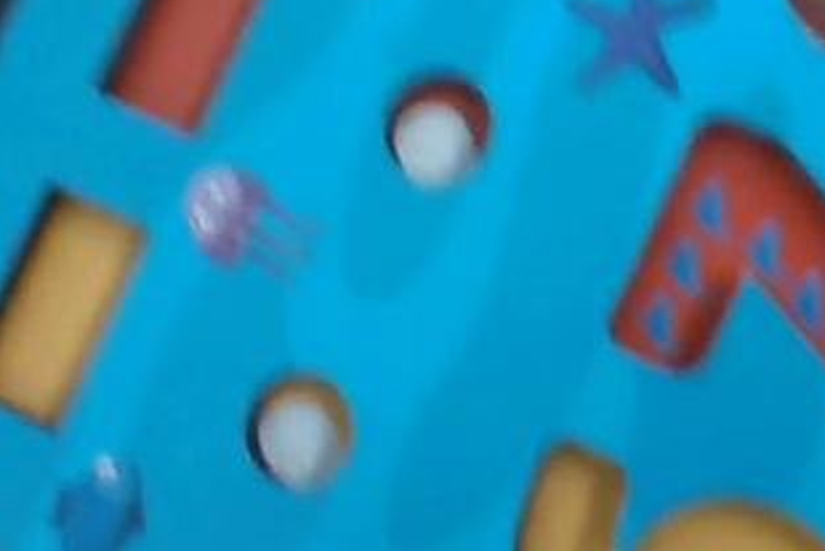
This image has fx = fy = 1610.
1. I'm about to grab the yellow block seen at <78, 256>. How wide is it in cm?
1.3 cm
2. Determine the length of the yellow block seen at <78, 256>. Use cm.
2.5 cm
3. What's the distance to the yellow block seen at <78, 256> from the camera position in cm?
18.8 cm
